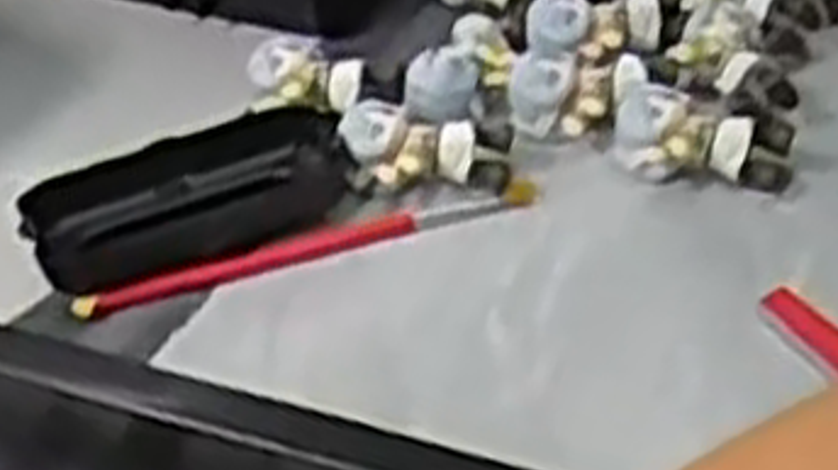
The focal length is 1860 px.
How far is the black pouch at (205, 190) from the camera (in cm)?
65.9
